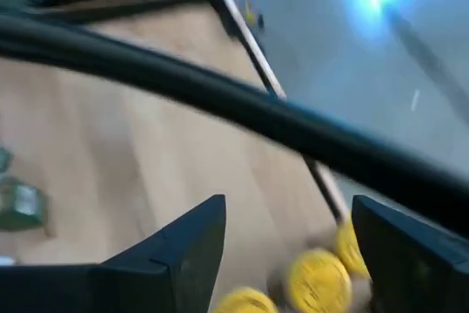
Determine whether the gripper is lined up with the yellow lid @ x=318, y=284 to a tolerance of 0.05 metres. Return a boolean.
false
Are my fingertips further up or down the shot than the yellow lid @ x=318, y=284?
In the shot, the fingertips appear further up.
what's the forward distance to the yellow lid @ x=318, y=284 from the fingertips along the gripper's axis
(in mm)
66 millimetres from the fingertips.
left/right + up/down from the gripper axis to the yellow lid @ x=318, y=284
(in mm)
You'd move 30 millimetres to the right and 105 millimetres down.
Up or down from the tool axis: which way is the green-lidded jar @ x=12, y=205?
Go down.
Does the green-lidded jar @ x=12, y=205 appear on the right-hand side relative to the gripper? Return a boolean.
false
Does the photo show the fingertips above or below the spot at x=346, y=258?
In the photo, the fingertips are above the spot at x=346, y=258.
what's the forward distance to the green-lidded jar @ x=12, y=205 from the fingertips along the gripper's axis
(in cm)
It's 15.3 centimetres.
